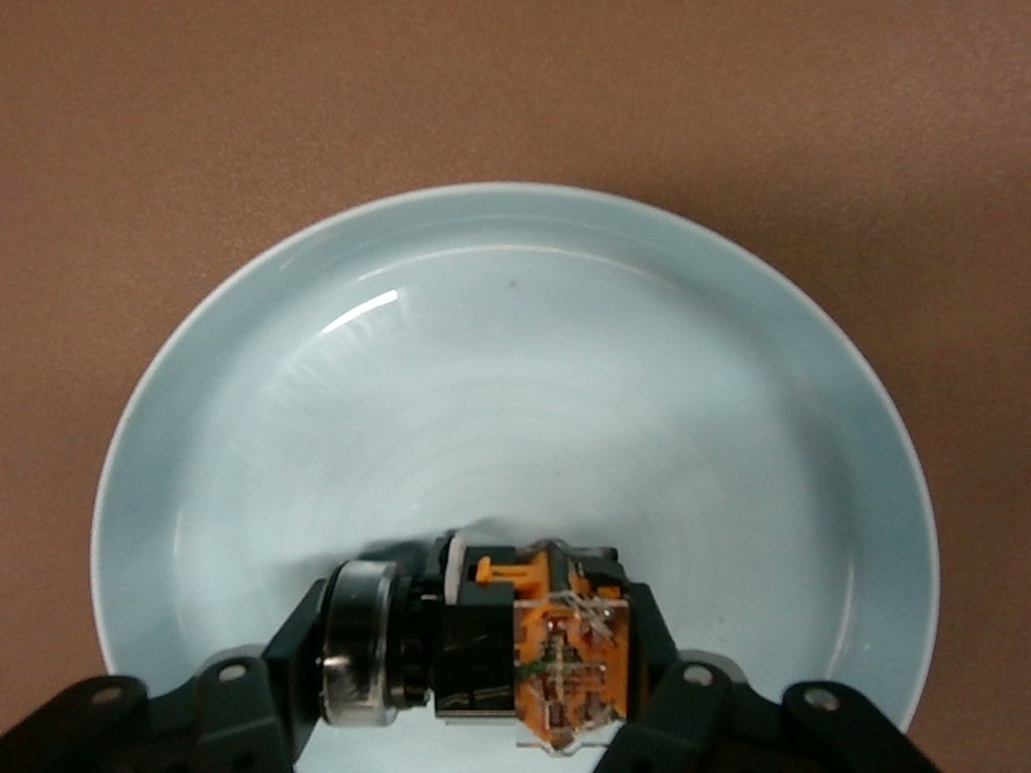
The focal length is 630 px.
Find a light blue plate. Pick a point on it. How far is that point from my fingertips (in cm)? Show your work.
Where the fingertips would meet: at (481, 629), depth ≈ 16.4 cm
Light blue plate: at (513, 363), depth ≈ 14.4 cm
Ahead = object depth - fingertip depth = 14.4 - 16.4 = -2.0 cm
Right of the fingertips ≈ 0.9 cm
Down from the fingertips ≈ -6.9 cm
Total distance = sqrt(ahead^2 + right^2 + down^2) = sqrt((-2.0)^2 + 0.9^2 + (-6.9)^2) = 7.2 cm
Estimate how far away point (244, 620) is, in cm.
16.0
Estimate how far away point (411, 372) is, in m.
0.146
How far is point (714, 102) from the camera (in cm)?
13.5
